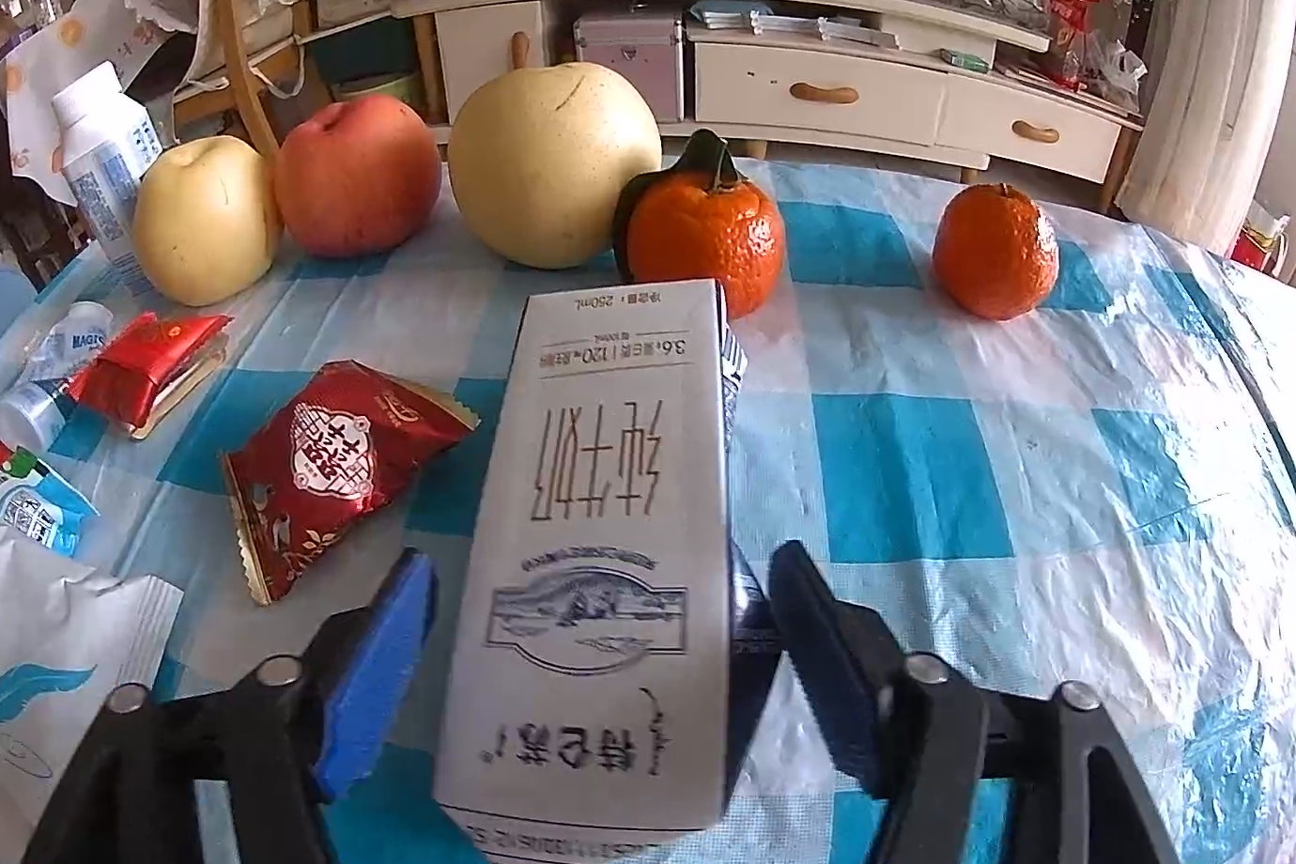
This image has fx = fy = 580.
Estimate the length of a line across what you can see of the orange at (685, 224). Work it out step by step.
Physical size ~ 5.9 cm
Endpoints: (642, 173), (756, 309)
Size in the image = sqrt((756 - 642)**2 + (309 - 173)**2) = 177 px
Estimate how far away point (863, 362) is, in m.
0.174
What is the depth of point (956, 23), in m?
0.834
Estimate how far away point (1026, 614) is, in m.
0.111
